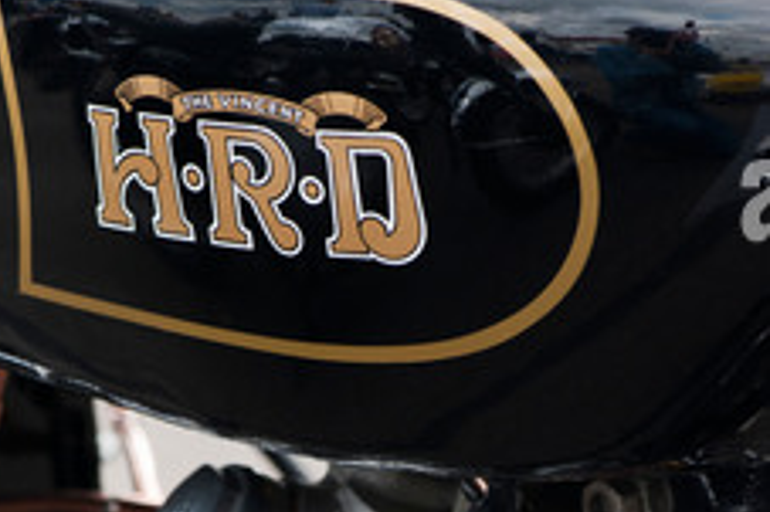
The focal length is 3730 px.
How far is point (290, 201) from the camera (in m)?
0.900
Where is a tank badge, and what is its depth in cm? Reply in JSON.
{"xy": [283, 157], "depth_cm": 89.8}
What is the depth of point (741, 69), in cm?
85.6
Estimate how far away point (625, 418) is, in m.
0.894
